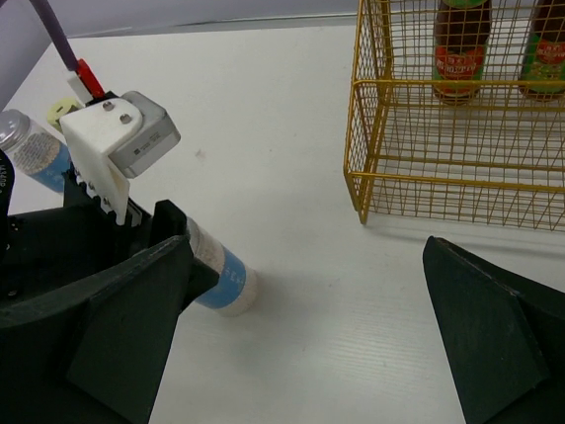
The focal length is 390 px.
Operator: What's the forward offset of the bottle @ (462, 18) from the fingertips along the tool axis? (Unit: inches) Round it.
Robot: 10 in.
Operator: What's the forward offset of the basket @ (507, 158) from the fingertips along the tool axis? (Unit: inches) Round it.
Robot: 9 in.
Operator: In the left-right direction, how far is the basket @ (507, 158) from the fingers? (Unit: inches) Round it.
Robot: Right: 9 in.
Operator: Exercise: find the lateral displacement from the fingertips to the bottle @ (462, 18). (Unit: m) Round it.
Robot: Right: 0.14 m.
